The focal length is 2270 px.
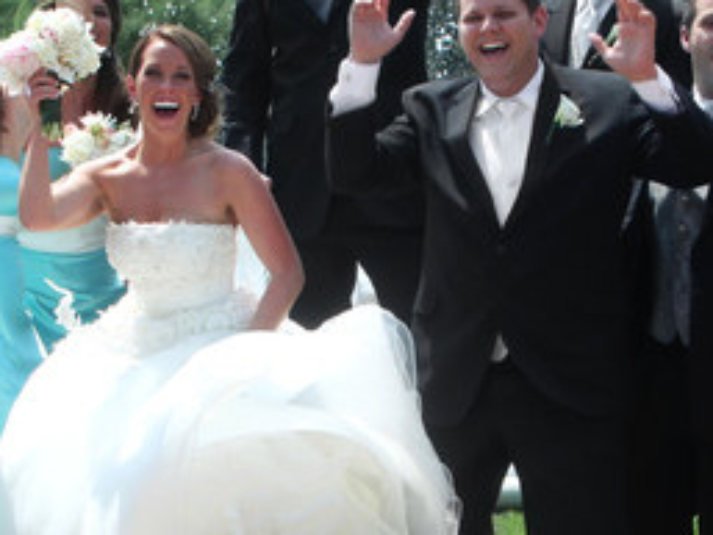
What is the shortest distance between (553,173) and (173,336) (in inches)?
53.6

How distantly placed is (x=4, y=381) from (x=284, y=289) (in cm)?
160

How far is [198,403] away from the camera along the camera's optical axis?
21.7ft

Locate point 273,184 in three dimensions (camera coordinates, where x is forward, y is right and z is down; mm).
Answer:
(8137, -298, -298)

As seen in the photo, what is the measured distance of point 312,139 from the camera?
800cm

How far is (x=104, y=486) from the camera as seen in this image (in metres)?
6.59

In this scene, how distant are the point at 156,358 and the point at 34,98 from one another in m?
1.15

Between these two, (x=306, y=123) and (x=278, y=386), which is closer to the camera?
(x=278, y=386)

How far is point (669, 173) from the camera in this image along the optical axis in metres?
6.57

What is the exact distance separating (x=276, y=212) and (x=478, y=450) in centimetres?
108

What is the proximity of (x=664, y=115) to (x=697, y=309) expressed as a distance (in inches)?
25.5

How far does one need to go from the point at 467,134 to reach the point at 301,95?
1416 millimetres

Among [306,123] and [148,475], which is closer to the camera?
[148,475]

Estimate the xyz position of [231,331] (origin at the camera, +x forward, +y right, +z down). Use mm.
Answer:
(7201, -394, 201)

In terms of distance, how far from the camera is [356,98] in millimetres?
6772

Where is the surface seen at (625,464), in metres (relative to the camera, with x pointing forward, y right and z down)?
(6.82, 0.80, 0.59)

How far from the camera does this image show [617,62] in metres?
6.57

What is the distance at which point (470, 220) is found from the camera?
21.8 feet

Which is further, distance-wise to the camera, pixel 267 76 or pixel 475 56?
pixel 267 76

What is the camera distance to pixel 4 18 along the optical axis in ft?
168

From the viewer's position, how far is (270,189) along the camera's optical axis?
764cm
